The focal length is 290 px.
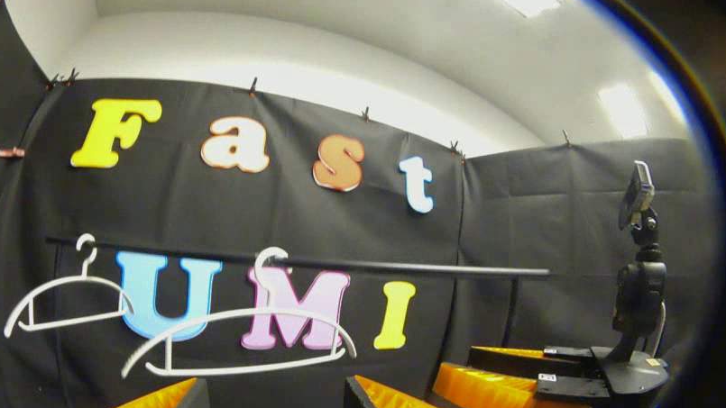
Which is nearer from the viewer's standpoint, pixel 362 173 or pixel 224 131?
pixel 224 131

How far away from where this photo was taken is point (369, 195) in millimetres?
1100

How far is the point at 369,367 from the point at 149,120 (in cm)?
130.0

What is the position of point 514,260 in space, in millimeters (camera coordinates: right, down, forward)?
(522, 181, 862)

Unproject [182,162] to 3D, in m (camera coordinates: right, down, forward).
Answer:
(-0.559, -0.174, 0.786)

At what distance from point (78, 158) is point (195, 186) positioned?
1.485ft

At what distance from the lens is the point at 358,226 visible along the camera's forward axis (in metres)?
1.047

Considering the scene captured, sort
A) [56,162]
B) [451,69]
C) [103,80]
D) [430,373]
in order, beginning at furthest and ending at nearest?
[451,69], [430,373], [103,80], [56,162]

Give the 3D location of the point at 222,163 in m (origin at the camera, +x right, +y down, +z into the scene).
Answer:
(-0.446, -0.165, 0.856)

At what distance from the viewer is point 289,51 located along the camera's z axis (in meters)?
1.518

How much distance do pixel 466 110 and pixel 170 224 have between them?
6.866 feet

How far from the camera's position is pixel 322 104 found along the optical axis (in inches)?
44.92

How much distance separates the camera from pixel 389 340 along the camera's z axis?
98.0 centimetres

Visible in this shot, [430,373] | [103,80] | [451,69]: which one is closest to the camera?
[103,80]

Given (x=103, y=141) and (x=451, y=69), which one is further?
(x=451, y=69)

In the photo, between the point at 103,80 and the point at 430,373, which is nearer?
the point at 103,80

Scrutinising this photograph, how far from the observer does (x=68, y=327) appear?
435 millimetres

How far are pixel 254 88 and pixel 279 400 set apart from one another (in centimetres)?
135.7

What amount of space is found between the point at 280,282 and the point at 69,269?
690 millimetres

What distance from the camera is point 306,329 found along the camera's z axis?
841mm

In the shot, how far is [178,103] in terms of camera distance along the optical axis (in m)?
0.840

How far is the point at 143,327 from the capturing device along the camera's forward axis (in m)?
0.570

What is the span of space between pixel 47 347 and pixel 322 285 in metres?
1.000
